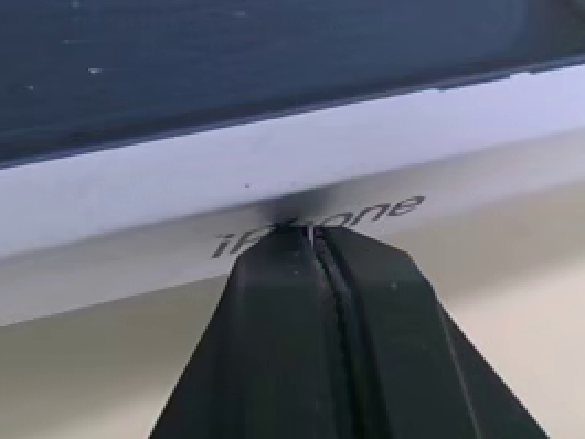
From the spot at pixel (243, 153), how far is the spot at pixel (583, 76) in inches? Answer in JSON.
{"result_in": 1.8}
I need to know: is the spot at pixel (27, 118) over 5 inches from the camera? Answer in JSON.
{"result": false}
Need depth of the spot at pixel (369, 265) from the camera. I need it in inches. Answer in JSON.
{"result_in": 3.2}
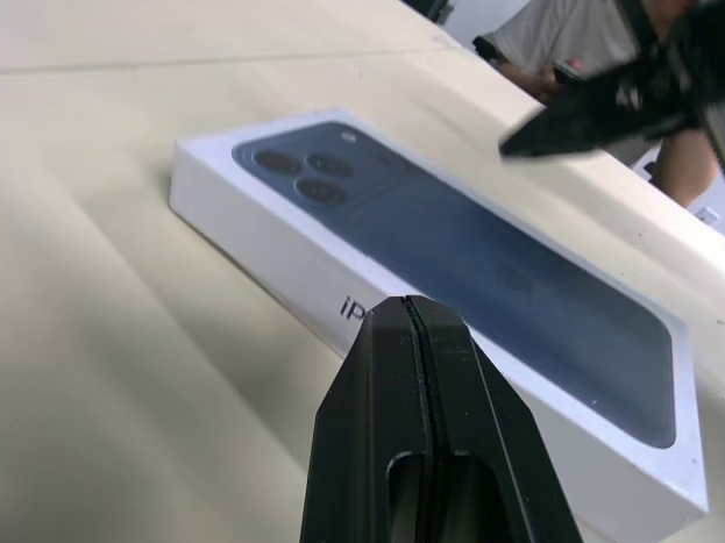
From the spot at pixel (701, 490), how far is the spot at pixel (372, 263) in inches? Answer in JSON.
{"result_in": 4.1}
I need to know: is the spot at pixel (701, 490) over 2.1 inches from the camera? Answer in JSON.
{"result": true}
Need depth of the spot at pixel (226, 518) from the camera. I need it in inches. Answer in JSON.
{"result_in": 4.0}
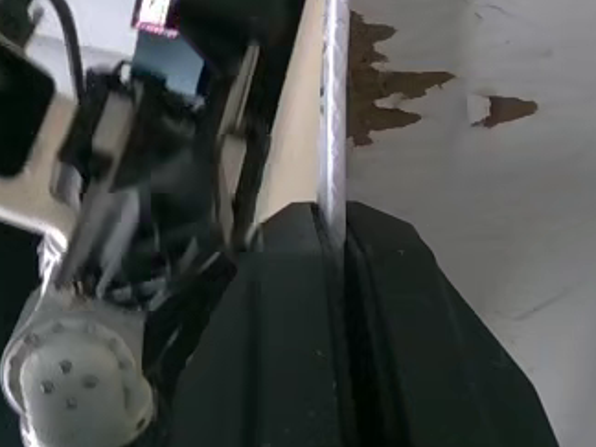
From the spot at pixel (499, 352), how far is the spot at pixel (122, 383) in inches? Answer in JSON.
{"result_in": 9.8}
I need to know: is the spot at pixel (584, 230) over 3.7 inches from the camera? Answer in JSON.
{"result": true}
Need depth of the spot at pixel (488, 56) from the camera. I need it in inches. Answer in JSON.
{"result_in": 5.5}
